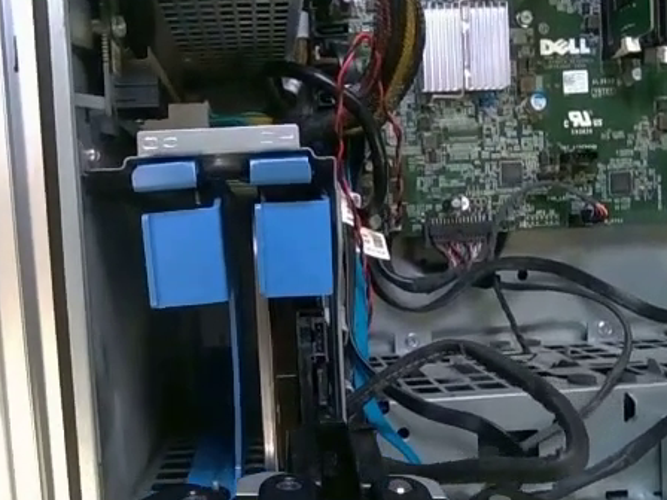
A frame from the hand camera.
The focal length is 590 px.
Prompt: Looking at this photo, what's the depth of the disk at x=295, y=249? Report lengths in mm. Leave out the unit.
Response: 162

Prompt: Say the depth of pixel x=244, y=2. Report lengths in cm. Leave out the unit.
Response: 20.1

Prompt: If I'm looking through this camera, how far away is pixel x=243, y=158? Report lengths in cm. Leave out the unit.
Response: 16.3

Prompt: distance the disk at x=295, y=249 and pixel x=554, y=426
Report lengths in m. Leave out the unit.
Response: 0.136

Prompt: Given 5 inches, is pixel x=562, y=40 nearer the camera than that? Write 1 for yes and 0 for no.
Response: 0

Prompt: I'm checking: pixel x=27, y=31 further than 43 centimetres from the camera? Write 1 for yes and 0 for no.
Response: 0

